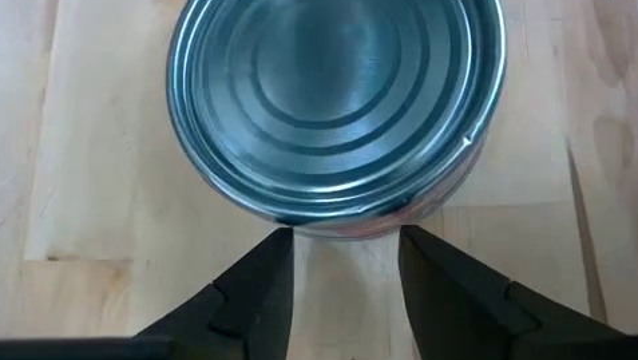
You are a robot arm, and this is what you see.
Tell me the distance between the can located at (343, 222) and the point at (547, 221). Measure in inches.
2.3 inches.
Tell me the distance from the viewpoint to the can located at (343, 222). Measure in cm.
9.1 centimetres.
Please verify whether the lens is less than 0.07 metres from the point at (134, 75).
No.
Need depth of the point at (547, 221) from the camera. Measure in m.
0.113 metres.
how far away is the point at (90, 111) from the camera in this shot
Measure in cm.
15.2 centimetres.
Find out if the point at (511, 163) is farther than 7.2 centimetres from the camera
Yes.
